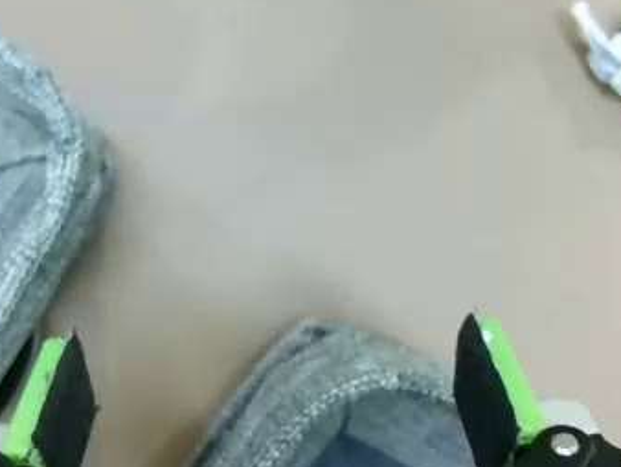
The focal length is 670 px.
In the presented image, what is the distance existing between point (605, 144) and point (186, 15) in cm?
19.3

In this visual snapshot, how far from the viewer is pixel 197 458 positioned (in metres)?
0.238

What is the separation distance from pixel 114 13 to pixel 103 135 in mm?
48

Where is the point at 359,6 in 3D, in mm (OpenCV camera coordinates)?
(21, -92, 264)

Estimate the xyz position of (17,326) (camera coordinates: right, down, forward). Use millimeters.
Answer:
(-79, 27, 171)

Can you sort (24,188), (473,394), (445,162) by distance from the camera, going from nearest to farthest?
(473,394) → (24,188) → (445,162)

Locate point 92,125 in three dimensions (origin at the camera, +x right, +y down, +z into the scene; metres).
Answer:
(-0.079, -0.039, 0.235)

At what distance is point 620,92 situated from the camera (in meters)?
0.291

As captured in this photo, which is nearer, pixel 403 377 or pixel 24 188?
pixel 403 377

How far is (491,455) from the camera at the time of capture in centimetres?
11.9

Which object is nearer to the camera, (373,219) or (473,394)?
(473,394)

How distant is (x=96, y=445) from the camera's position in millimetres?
236

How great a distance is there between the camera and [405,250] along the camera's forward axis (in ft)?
0.867

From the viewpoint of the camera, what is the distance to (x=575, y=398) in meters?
0.280

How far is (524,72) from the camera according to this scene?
28.0 centimetres

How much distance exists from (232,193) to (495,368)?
0.490 ft

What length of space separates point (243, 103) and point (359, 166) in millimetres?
51

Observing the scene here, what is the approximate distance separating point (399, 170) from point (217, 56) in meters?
0.084

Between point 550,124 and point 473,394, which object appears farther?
point 550,124

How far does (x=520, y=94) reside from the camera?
279 mm

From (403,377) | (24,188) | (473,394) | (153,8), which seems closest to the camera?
(473,394)

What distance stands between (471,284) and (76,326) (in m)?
0.155

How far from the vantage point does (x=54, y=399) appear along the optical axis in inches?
4.54
